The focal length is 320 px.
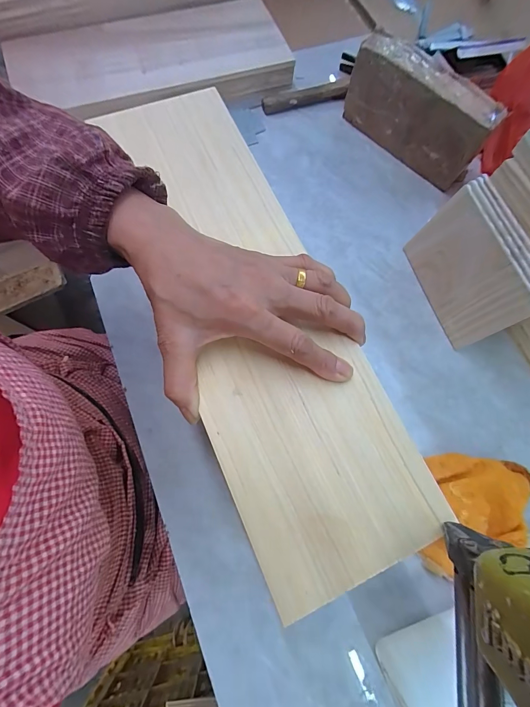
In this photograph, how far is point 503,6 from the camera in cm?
62.5

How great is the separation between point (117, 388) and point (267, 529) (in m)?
0.306

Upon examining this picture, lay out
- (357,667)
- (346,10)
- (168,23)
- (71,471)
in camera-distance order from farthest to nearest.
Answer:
(346,10) > (168,23) > (357,667) > (71,471)

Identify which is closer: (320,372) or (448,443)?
(320,372)

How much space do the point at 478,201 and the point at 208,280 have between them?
330mm

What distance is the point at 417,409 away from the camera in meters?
0.380

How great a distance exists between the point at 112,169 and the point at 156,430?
0.258 m

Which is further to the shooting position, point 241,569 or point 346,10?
point 346,10

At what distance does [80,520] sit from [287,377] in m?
0.149

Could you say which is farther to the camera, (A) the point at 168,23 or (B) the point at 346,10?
(B) the point at 346,10

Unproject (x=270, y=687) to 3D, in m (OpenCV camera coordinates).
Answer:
(0.005, 0.305, 0.296)

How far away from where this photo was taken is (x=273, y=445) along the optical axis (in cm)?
20.7

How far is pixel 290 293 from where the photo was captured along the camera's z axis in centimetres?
20.6

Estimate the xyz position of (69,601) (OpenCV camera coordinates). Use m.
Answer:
(-0.096, 0.122, 0.159)

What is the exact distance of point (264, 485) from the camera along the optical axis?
7.91 inches

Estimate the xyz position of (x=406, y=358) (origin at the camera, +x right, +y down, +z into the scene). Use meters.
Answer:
(0.175, 0.007, 0.401)

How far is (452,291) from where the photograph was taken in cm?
39.1

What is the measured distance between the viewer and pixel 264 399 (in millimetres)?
216

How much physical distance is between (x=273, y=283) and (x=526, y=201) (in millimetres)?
322

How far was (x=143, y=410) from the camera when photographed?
36.4 cm

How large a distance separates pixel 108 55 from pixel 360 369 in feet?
1.979

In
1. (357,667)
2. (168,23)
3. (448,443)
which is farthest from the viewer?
(168,23)

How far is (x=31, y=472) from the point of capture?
0.495ft
